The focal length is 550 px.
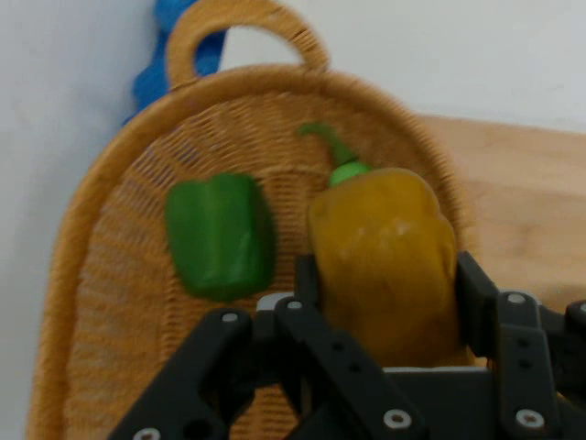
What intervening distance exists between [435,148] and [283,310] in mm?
215

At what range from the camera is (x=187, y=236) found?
1.098ft

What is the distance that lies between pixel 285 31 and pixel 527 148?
0.608 ft

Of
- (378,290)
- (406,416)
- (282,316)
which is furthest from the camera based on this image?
(378,290)

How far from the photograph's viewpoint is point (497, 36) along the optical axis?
0.41 metres

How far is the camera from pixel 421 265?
6.75 inches

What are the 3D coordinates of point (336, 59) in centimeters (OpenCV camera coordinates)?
(3.4, -12.6, 43.8)

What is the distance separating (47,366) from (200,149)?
16.9cm

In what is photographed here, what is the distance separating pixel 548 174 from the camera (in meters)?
0.38

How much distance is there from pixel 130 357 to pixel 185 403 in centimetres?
27.9

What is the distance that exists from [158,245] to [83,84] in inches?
8.43

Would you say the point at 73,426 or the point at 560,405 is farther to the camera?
the point at 73,426

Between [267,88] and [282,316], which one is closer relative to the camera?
[282,316]

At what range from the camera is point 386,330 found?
0.17 metres

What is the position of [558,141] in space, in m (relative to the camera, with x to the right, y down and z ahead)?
(0.182, -0.054, 0.385)

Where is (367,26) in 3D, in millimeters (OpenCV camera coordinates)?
(59, -153, 441)

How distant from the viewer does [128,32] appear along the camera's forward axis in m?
0.58

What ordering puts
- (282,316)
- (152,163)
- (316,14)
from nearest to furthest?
(282,316), (152,163), (316,14)

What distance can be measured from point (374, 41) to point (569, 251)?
212 millimetres

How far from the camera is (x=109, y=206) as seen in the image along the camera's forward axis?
1.226 feet

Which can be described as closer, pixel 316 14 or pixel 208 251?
pixel 208 251

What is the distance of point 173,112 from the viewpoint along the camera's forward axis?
0.38 meters

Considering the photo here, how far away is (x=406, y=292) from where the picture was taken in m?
0.17
